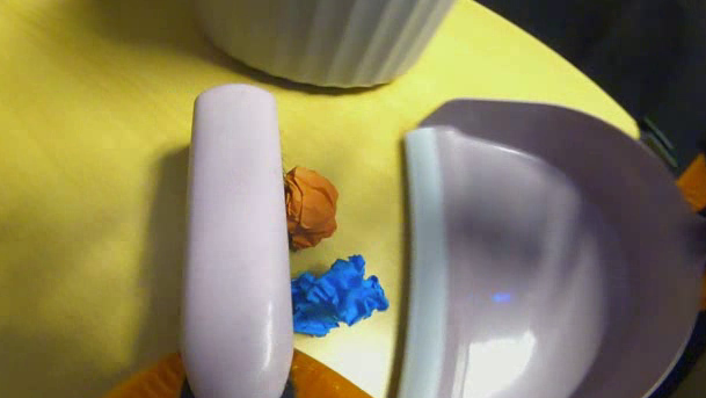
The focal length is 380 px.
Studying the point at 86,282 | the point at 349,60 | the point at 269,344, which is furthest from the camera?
the point at 349,60

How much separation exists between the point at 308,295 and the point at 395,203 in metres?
0.09

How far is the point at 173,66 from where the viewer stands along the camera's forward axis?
7.97 inches

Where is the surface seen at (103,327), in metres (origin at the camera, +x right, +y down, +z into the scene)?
(-0.106, 0.069, 0.129)

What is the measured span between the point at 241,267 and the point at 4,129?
181 millimetres

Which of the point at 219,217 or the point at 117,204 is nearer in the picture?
the point at 219,217

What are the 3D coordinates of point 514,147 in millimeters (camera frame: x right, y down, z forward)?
(122, -39, 254)

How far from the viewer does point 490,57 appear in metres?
0.32

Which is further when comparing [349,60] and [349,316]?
[349,60]

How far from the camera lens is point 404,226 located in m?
0.20

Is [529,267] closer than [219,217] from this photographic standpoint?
No

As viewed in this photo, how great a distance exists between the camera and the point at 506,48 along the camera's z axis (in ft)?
1.14

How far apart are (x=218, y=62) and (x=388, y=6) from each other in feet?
0.39

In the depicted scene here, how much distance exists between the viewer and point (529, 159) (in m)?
0.26

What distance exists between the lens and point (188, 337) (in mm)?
98

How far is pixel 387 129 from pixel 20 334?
0.24m

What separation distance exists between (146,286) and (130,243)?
25 mm

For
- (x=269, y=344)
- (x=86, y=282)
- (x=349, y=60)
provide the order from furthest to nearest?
1. (x=349, y=60)
2. (x=86, y=282)
3. (x=269, y=344)

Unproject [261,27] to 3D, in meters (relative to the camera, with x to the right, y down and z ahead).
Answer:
(-0.045, -0.109, 0.182)

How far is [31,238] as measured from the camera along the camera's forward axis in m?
0.13

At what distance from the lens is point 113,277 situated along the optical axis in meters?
0.14

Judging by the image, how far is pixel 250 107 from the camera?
139 mm

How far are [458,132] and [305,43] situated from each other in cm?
12.0
